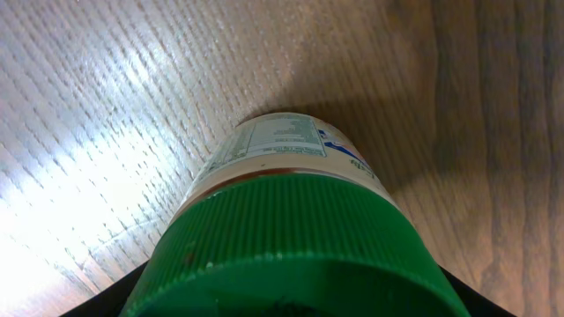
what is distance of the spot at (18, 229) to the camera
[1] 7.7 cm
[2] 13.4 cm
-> [2] 13.4 cm
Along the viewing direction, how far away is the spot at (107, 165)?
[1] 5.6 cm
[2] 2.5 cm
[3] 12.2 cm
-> [3] 12.2 cm
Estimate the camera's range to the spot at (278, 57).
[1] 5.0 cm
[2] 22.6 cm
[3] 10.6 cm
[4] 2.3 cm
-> [3] 10.6 cm
